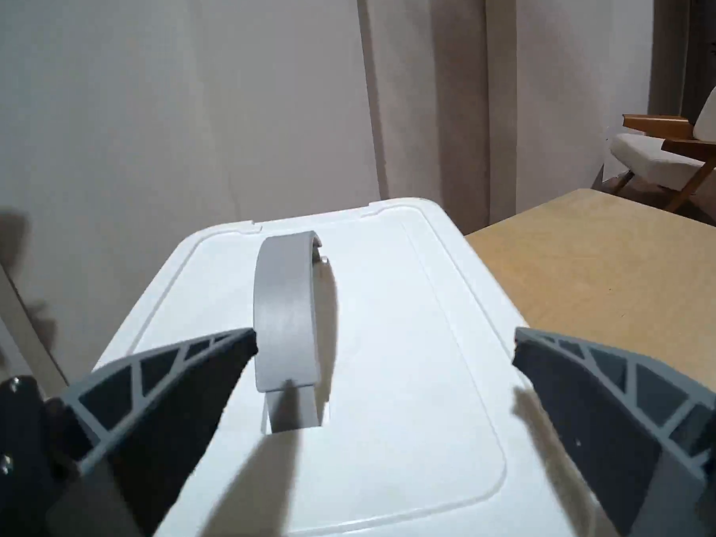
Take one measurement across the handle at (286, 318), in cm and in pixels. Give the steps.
Actual size ≈ 9.2 cm
Opposite edges: (285, 235), (289, 430)
Size in pixels = sqrt((289 - 285)^2 + (430 - 235)^2) = 195 px
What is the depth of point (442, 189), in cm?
197.6
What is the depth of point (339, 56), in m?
1.285
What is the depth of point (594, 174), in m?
2.405
